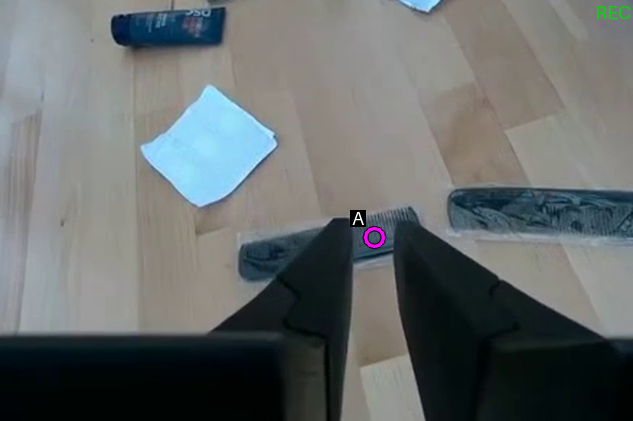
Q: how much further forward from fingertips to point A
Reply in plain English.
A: Approximately 0.182 m.
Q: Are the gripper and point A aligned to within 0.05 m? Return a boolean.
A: false
